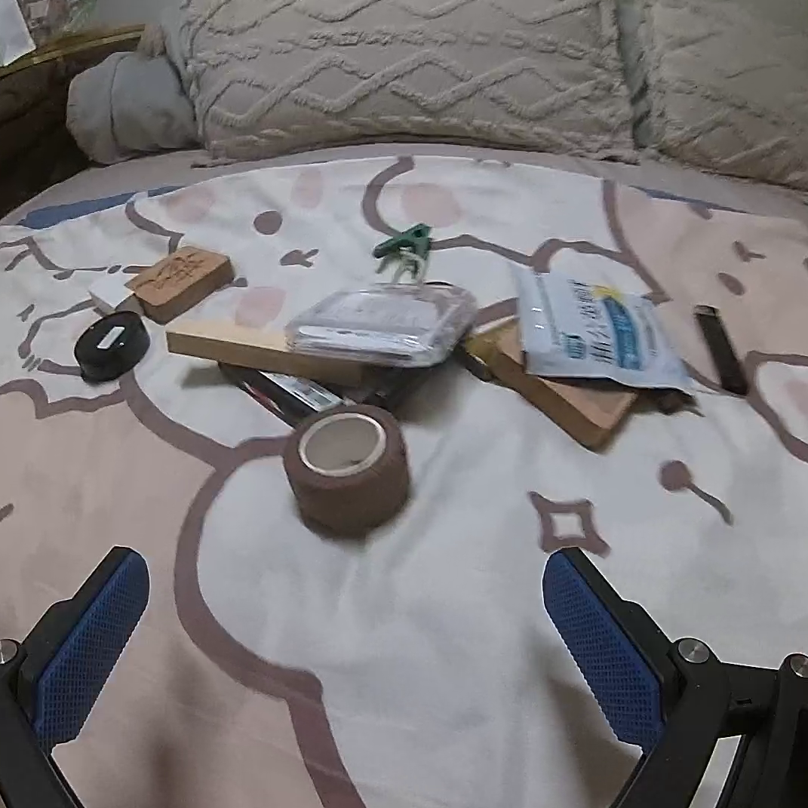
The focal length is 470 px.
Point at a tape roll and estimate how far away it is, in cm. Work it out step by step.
Location: (346, 458)
Edge pixels: (329, 411), (369, 530)
Span in the image = √((369 − 329)² + (530 − 411)²) = 126 px
Real span ≈ 4.4 cm
Depth = focal length × real span / span in the image = 470 × 4.4 / 126 = 16.4 cm
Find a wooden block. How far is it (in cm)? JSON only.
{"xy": [192, 274], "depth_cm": 29.3}
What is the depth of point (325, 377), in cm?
20.5
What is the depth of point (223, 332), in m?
0.213
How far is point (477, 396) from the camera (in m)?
0.196
